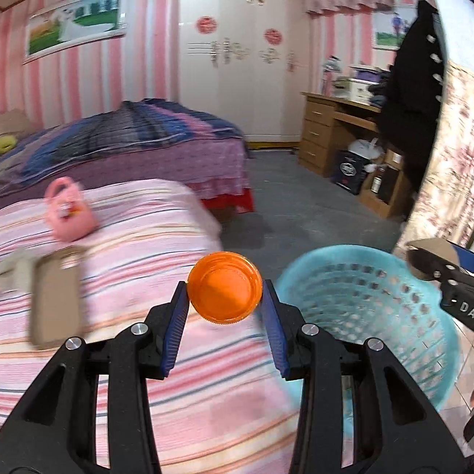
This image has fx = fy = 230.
- the orange plastic lid at x=224, y=283 - width: 4 cm.
- further back: the tan phone case at x=56, y=305 or the light-blue basket at x=360, y=293: The light-blue basket.
- farther of the orange plastic lid at x=224, y=283 and the pink toy bag at x=70, y=218: The pink toy bag.
- straight-line distance the tan phone case at x=56, y=305 to the light-blue basket at x=360, y=293: 41 cm.
